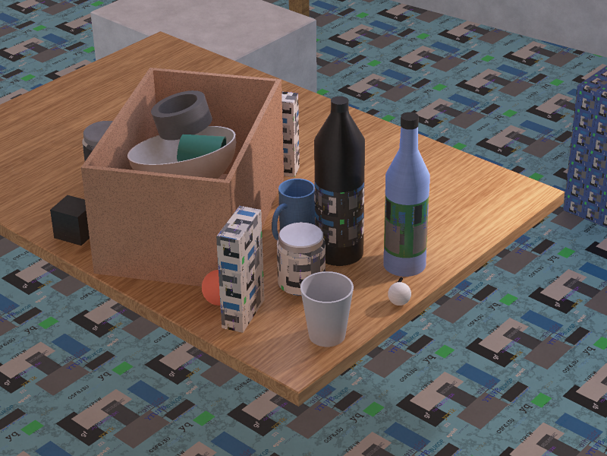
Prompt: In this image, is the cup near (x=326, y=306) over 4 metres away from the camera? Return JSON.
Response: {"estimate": false}

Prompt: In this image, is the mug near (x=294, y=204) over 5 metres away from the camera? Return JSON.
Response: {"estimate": false}

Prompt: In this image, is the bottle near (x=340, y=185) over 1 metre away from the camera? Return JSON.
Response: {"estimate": true}

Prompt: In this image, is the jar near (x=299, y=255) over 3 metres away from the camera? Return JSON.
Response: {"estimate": false}

